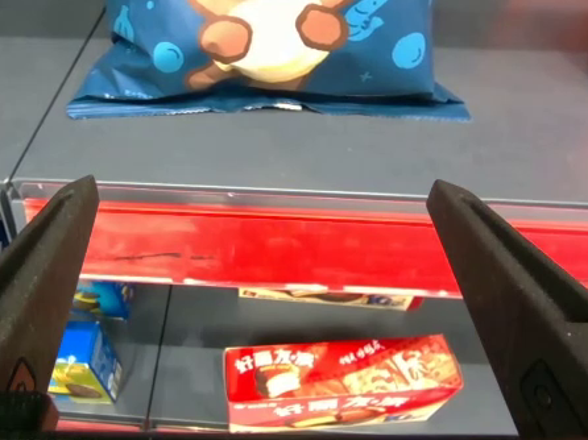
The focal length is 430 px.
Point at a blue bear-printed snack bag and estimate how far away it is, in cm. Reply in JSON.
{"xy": [239, 38], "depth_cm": 19.9}
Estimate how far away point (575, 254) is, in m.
0.193
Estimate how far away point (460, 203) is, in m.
0.109
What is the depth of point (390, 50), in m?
0.202
